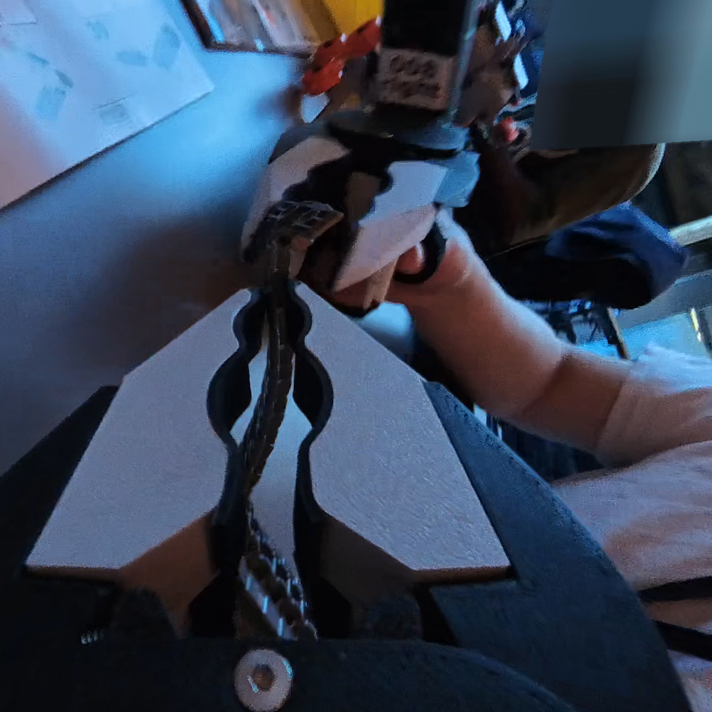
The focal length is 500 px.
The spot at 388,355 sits 10.6 centimetres from the camera.
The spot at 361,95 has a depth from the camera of 41.4 centimetres.
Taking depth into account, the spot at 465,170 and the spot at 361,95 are 22.2 centimetres apart.
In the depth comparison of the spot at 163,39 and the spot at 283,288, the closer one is the spot at 283,288.
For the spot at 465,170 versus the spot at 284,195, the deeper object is the spot at 465,170.
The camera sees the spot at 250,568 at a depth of 15.4 centimetres.
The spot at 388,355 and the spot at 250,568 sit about 9.1 centimetres from each other.
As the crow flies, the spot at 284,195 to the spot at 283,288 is 7.2 centimetres.
